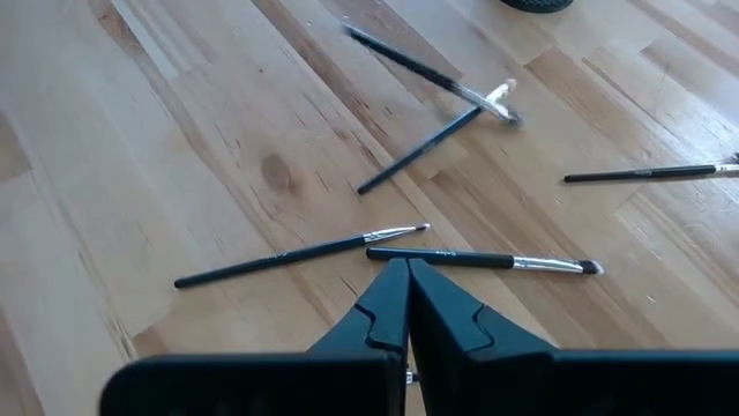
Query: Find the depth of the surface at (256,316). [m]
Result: 0.197 metres
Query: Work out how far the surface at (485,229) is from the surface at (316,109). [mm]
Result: 135 millimetres
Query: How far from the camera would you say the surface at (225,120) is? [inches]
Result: 9.7 inches
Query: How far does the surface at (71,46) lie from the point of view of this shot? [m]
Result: 0.264 metres
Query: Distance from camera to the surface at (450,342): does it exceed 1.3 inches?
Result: Yes
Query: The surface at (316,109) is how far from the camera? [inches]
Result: 10.0 inches
